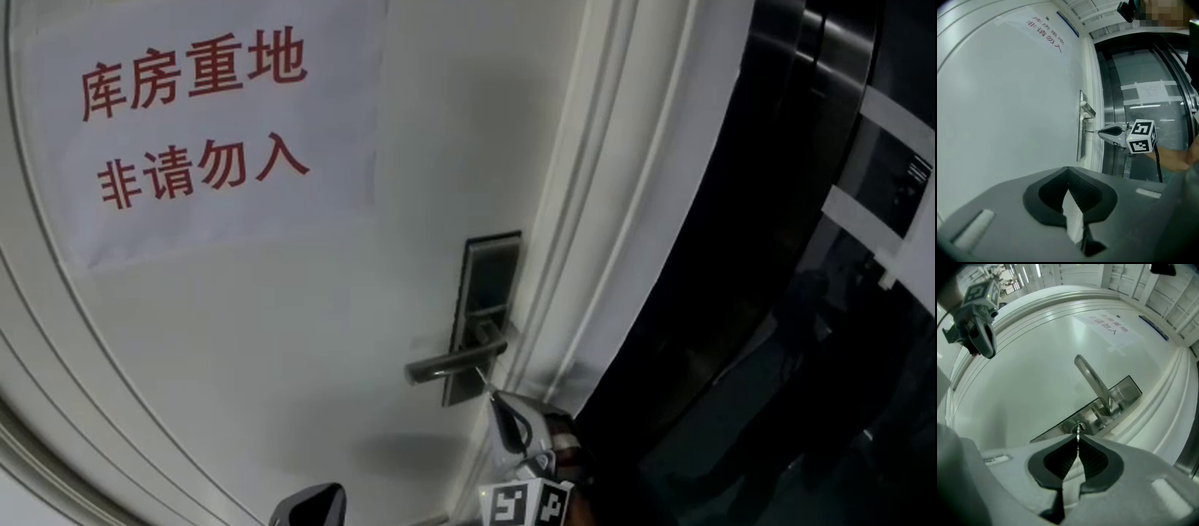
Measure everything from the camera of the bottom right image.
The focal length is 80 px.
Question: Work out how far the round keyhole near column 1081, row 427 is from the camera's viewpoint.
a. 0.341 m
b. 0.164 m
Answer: b

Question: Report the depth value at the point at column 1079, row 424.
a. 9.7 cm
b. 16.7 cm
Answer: b

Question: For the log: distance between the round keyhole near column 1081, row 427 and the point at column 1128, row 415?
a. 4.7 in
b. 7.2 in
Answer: a

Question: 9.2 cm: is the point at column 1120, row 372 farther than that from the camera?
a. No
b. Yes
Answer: b

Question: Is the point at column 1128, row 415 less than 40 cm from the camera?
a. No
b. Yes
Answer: b

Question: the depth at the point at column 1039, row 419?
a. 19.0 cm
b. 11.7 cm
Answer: a

